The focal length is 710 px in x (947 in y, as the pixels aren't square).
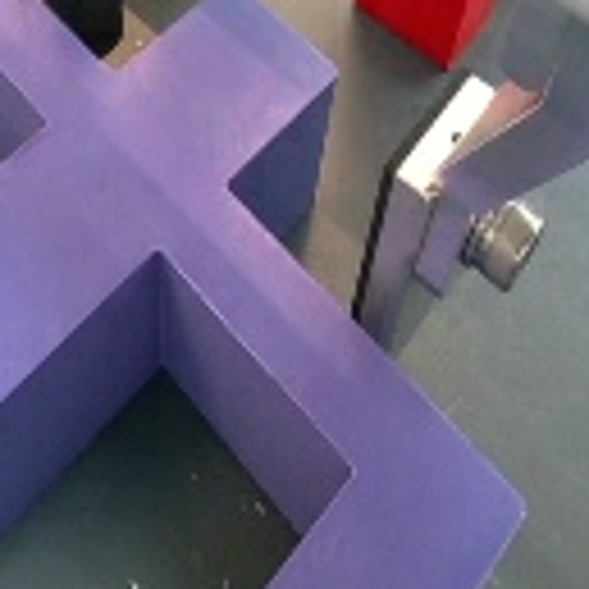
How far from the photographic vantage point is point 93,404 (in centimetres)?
13.0

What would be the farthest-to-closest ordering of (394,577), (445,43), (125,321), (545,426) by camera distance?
(445,43) → (545,426) → (125,321) → (394,577)

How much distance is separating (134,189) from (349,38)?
0.299 ft

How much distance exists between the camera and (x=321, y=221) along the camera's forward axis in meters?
0.168

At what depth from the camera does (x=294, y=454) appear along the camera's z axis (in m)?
0.120

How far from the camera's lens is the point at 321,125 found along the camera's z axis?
5.95 inches

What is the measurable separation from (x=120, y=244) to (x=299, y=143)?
0.142 feet

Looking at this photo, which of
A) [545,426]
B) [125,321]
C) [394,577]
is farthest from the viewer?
[545,426]

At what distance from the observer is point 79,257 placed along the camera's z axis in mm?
117

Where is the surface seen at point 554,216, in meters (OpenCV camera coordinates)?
(0.059, -0.013, 0.177)

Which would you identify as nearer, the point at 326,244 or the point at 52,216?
the point at 52,216

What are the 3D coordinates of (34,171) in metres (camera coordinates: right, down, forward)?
(-0.047, -0.017, 0.124)

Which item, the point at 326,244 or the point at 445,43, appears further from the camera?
the point at 445,43

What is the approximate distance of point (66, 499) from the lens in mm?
130

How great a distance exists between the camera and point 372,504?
0.347 feet

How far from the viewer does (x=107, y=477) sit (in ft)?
0.437

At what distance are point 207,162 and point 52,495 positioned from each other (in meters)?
0.056

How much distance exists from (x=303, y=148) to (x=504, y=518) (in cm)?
6.9

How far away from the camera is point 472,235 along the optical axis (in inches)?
4.62

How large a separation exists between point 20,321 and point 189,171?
0.121ft

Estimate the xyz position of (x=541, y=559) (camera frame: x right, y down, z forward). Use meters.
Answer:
(0.045, 0.037, 0.139)

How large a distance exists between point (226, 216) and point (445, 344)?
57 millimetres
